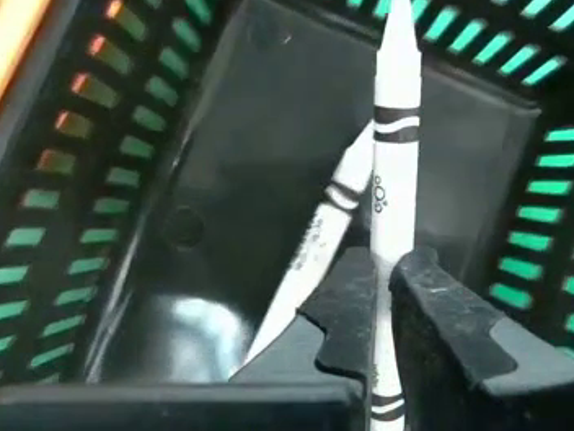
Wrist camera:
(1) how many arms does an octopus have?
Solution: an octopus has eight arms.
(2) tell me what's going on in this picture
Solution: a dark gripper is holding a white crayon upright above a black basket with slotted sides, where another white crayon is lying.
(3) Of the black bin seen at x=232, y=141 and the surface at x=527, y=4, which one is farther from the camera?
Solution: The black bin seen at x=232, y=141, by depth.
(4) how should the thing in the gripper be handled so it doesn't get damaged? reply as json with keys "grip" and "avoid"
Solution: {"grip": "hold it gently but firmly around the body", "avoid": "squeezing hard, bending it or pressing on the tip"}
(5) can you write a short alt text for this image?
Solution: a gripper holds a white crayon over a black slotted basket with another one inside.
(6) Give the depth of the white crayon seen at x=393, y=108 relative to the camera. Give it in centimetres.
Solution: It's about 9.4 cm away.
